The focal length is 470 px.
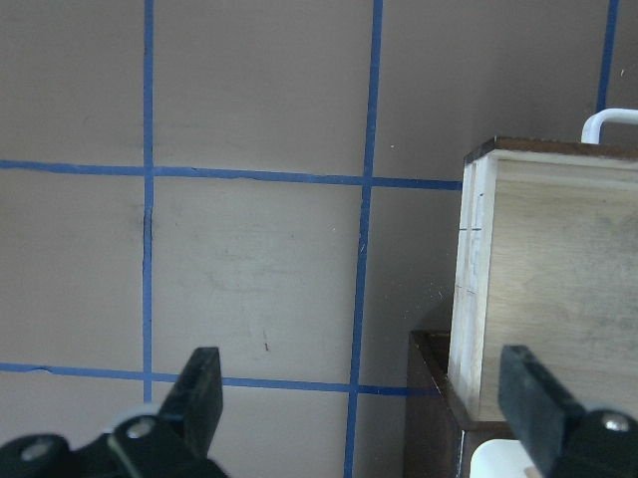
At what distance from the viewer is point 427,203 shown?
0.504m

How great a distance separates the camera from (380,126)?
49.5cm

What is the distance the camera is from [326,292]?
0.518 m

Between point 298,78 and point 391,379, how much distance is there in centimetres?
34.7

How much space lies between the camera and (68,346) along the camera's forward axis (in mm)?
533

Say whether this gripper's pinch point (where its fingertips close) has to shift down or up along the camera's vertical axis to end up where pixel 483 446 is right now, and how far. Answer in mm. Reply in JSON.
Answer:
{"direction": "down", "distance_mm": 99}

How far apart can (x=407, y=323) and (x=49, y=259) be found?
16.02 inches

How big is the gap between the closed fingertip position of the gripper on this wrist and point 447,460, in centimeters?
23.7

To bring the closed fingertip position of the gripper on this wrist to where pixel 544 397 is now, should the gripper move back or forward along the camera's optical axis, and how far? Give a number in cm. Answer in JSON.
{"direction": "back", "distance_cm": 4.7}

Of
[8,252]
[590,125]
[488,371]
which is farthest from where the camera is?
[8,252]

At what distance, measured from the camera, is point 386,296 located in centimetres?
51.6

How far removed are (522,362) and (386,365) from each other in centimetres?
41.3

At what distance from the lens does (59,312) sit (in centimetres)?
52.8

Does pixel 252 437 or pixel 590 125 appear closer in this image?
pixel 590 125

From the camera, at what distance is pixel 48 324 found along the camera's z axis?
53.0 centimetres

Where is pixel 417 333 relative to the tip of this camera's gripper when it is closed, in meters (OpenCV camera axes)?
(0.087, 0.065, 0.350)

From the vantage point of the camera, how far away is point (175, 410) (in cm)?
11.0

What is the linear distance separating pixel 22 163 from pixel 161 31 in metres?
0.212

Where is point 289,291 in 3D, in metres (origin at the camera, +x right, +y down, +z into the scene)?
(-0.041, 0.059, 0.519)

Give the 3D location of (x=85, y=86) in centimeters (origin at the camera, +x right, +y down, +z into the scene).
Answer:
(-25.9, -16.3, 49.8)

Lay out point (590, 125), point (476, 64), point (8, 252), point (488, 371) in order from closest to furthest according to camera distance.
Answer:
point (590, 125)
point (488, 371)
point (476, 64)
point (8, 252)

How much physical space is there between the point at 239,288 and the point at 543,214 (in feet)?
1.039

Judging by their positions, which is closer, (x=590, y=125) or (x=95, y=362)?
(x=590, y=125)

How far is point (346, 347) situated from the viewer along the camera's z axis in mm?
525

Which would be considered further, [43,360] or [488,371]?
[43,360]

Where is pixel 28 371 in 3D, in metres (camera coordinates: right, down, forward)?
(-0.346, 0.155, 0.538)

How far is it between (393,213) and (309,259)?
0.104 metres
